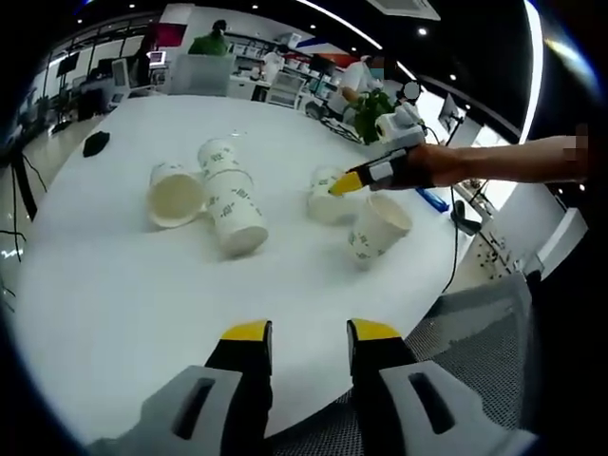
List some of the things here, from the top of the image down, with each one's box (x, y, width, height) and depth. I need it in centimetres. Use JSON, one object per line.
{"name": "computer monitor", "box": [309, 54, 27, 21], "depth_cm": 292.7}
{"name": "white office chair", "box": [266, 71, 40, 37], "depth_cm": 243.6}
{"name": "green potted plant", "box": [352, 88, 42, 57], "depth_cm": 67.7}
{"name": "computer monitor", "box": [438, 94, 24, 41], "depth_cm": 151.5}
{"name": "white paper cup", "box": [198, 140, 45, 43], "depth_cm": 25.9}
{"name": "white paper cup", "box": [146, 162, 58, 66], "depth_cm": 19.7}
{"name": "white paper cup", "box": [307, 167, 49, 58], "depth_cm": 33.3}
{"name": "blue pen", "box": [415, 187, 34, 27], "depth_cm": 70.9}
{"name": "white paper cup", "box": [207, 193, 62, 63], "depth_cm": 19.4}
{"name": "white paper cup", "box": [348, 194, 64, 75], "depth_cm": 23.1}

